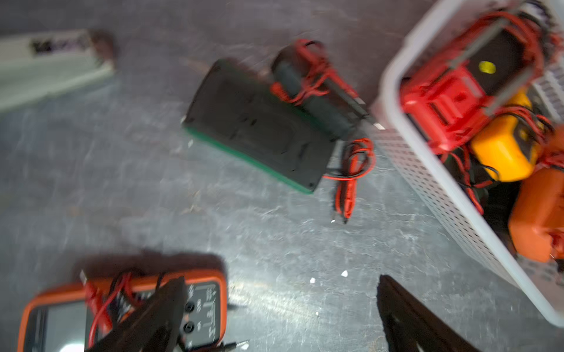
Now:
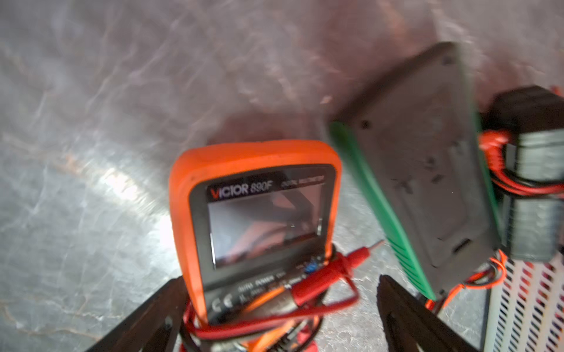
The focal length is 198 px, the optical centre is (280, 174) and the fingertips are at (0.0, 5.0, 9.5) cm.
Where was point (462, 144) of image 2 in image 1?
[256, 98]
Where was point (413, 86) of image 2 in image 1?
[207, 90]
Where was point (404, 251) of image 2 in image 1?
[270, 171]
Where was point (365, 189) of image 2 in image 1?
[219, 148]
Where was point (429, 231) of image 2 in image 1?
[272, 152]
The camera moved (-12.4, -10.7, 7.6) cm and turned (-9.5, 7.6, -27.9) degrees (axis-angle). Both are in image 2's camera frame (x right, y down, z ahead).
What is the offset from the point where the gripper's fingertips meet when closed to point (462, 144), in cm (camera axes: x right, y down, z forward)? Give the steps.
In image 1: (256, 98)
Lens distortion: small
Corrected for the turn = (256, 98) rotated by (9.5, -7.6, 27.9) degrees = (278, 48)
Parallax in x = 278 - 462 = -184 px
Pixels from centre = 278 - 280 = -2 px
Depth = (focal length * move right - pixels from centre * move ahead) / parallax = (198 * (-12.4) - (-2) * 7.6) / (-184) = (-2455.2 - (-15.2)) / (-184) = -2440 / (-184) = 13.3 cm
Right of the camera = (x - centre x) * depth / focal length = (462 - 280) * 13.3 / 198 = 12.2 cm
Down from the camera = (y - centre y) * depth / focal length = (144 - 174) * 13.3 / 198 = -2.0 cm
From the fingertips = (right, down, depth) - fingertips = (12.2, -2.0, 13.3) - (0.0, 5.0, 9.5) = (12.2, -7.0, 3.8) cm
Would the fingertips close on that exact spot? no
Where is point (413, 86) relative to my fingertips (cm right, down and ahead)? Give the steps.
In image 1: (207, 90)
Lens distortion: small
Corrected for the turn = (207, 90) rotated by (9.5, -7.6, 27.9) degrees = (232, 7)
Parallax in x = 232 - 413 = -181 px
Pixels from centre = 232 - 280 = -48 px
Depth = (focal length * move right - pixels from centre * move ahead) / parallax = (198 * (-12.4) - (-48) * 7.6) / (-181) = (-2455.2 - (-364.8)) / (-181) = -2090.4 / (-181) = 11.5 cm
Right of the camera ~ 7.7 cm
Down from the camera ~ -4.8 cm
From the fingertips = (right, down, depth) - fingertips = (7.7, -4.8, 11.5) - (0.0, 5.0, 9.5) = (7.7, -9.8, 2.0) cm
Would the fingertips close on that exact spot? no
